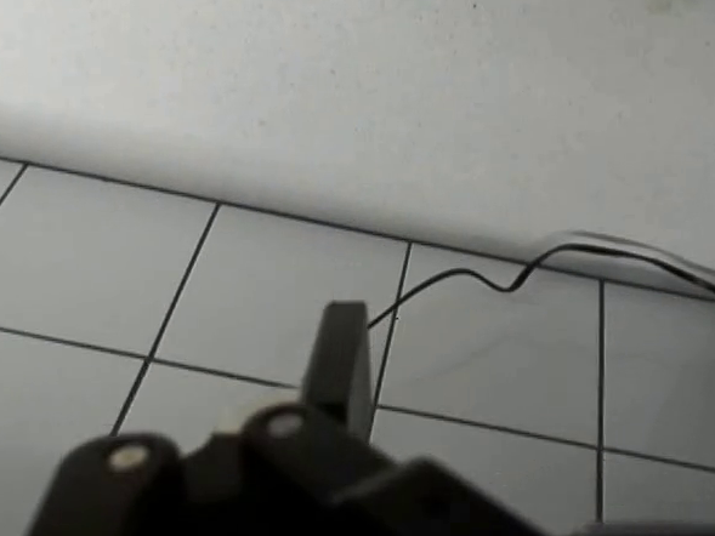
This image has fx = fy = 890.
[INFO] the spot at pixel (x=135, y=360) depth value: 797 millimetres
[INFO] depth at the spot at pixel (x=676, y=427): 794 millimetres
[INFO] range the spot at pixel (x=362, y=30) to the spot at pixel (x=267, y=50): 90 millimetres
